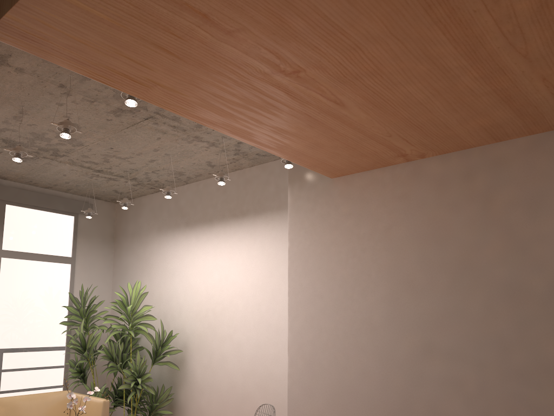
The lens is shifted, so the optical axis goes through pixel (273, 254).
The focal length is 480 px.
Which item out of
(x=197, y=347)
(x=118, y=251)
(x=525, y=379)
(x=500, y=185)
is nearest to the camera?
(x=525, y=379)

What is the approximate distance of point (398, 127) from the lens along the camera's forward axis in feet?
9.44

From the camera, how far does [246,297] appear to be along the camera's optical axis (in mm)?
5376

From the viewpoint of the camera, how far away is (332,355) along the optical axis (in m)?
3.73

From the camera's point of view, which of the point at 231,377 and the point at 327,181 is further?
the point at 231,377

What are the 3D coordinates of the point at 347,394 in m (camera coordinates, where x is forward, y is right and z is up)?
(3.61, 0.56, -1.06)

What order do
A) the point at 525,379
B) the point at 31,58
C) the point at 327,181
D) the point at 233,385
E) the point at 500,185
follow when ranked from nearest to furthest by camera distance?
1. the point at 525,379
2. the point at 500,185
3. the point at 31,58
4. the point at 327,181
5. the point at 233,385

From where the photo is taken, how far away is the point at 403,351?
11.0 feet

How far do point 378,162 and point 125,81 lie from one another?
1.92 metres

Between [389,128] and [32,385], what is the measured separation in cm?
564

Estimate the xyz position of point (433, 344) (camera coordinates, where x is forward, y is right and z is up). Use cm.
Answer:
(323, 108, -61)

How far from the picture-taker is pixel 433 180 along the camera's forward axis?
336 cm

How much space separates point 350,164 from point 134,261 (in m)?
4.26

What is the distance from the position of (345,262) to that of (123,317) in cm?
295

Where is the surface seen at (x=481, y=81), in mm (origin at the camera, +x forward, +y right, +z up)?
(2319, 1012, 839)

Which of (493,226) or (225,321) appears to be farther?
(225,321)

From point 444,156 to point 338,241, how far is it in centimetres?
101

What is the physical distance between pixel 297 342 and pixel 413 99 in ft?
7.17

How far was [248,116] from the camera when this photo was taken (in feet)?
8.98

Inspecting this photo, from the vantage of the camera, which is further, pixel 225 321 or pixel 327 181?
pixel 225 321

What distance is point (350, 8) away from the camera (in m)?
1.79

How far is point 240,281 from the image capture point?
5.47 m

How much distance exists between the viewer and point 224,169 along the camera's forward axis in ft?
18.6
